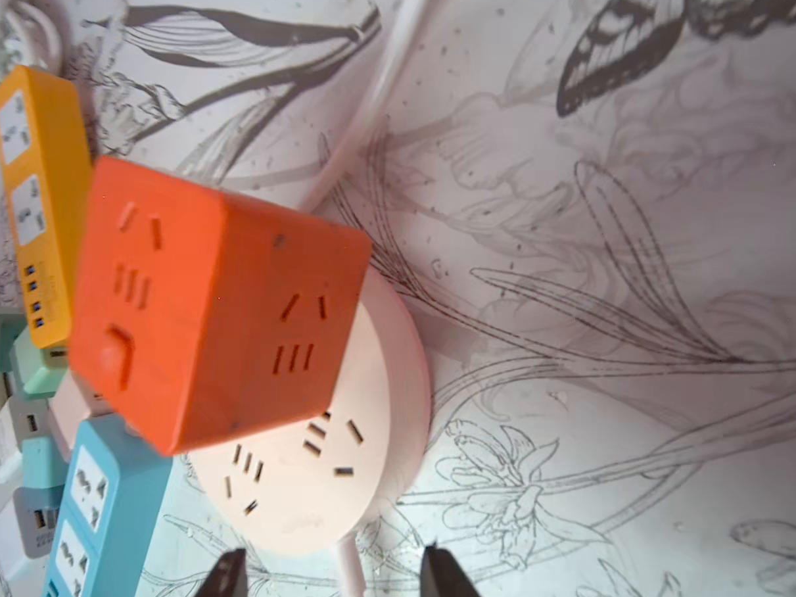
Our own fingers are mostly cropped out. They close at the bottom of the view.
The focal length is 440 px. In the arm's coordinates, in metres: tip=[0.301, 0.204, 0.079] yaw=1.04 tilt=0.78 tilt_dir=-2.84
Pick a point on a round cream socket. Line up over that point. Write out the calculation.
Round cream socket: at (329, 492)
Spot straight below the gripper: (458, 490)
Error right in the image: about -0.033 m
Error up in the image: about 0.000 m
Image right, in the arm's axes = (cos(yaw), sin(yaw)) = (cos(1.04), sin(1.04)) = (0.506, 0.862)
Image up, in the arm's axes = (-sin(yaw), cos(yaw)) = (-0.862, 0.506)
Move = error right * image right + error up * image up = -0.033 * (0.506, 0.862) + 0.000 * (-0.862, 0.506) = (-0.017, -0.028) m
Goal = tip + move = (0.301, 0.204) + (-0.017, -0.028) = (0.284, 0.176) m
Length of the move = sqrt((-0.017)^2 + (-0.028)^2) = 0.033 m
Lined up to begin with (within 0.02 m)? 0.033 >= 0.02, so no
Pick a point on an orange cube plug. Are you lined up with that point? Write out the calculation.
Orange cube plug: at (213, 300)
Spot straight below the gripper: (458, 490)
Error right in the image: about -0.023 m
Error up in the image: about 0.056 m
Image right, in the arm's axes = (cos(yaw), sin(yaw)) = (cos(1.04), sin(1.04)) = (0.506, 0.862)
Image up, in the arm's axes = (-sin(yaw), cos(yaw)) = (-0.862, 0.506)
Move = error right * image right + error up * image up = -0.023 * (0.506, 0.862) + 0.056 * (-0.862, 0.506) = (-0.060, 0.009) m
Goal = tip + move = (0.301, 0.204) + (-0.060, 0.009) = (0.241, 0.213) m
Length of the move = sqrt((-0.060)^2 + 0.009^2) = 0.061 m
Lined up (within 0.02 m)? 0.061 >= 0.02, so no
